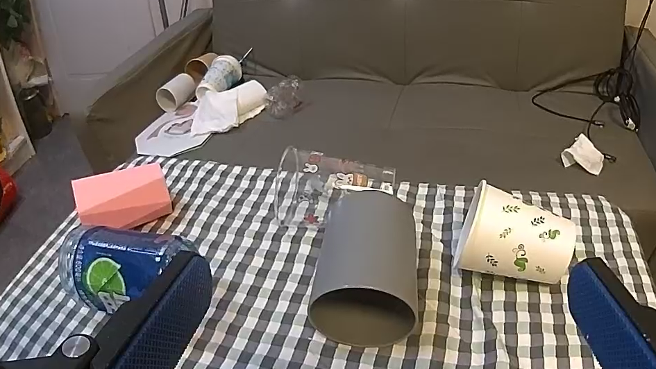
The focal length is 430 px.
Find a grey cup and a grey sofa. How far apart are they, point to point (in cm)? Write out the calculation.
Grey cup: pixel (367, 270), depth ≈ 25.2 cm
Grey sofa: pixel (427, 55), depth ≈ 108.5 cm
Gap across the image ≈ 30.3 cm
Depth gap = 108.5 - 25.2 = 83.3 cm
Distance = √(gap across the image² + depth gap²) = √(30.3² + 83.3²) = 88.6 cm
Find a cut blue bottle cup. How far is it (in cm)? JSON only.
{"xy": [121, 267], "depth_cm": 24.9}
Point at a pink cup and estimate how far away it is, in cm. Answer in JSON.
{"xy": [121, 198], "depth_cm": 33.8}
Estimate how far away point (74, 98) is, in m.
1.62
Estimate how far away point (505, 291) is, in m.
0.31
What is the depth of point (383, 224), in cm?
29.1
